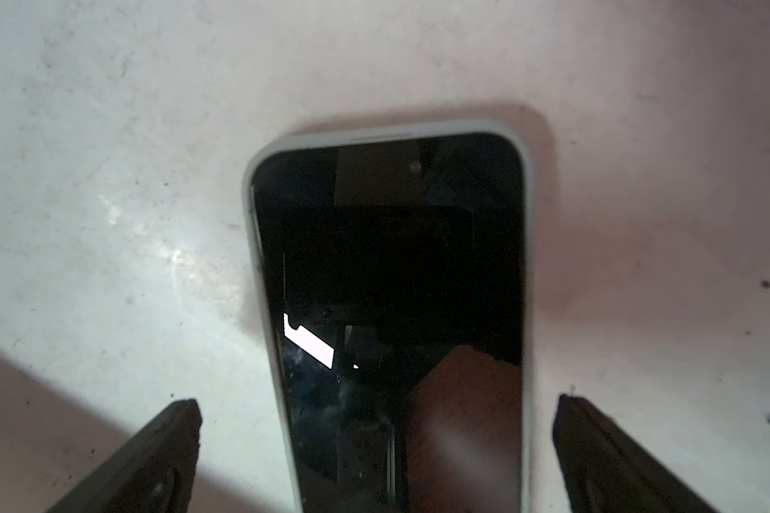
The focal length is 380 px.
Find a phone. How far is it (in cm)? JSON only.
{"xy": [388, 218], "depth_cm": 10.4}
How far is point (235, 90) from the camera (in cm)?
9.8
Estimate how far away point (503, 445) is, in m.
0.12
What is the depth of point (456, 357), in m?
0.11
